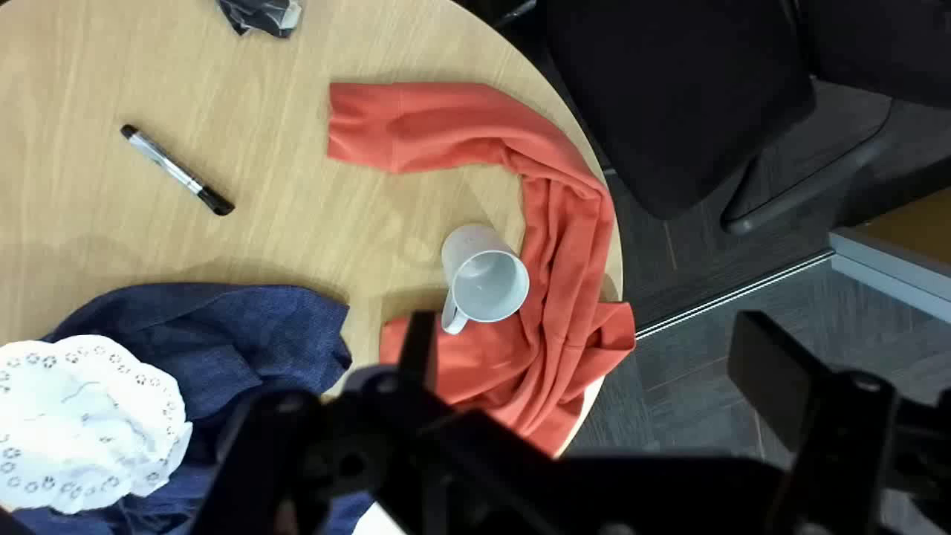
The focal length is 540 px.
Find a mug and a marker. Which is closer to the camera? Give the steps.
Mug: pixel (485, 277), depth ≈ 69.6 cm
Marker: pixel (179, 171), depth ≈ 61.6 cm
Compare the depths: 61.6 < 69.6
Closer to the camera: marker
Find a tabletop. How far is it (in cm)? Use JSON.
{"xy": [297, 208], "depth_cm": 68.1}
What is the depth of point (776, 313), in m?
1.879
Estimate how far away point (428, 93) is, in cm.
63.8
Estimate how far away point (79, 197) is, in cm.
62.7
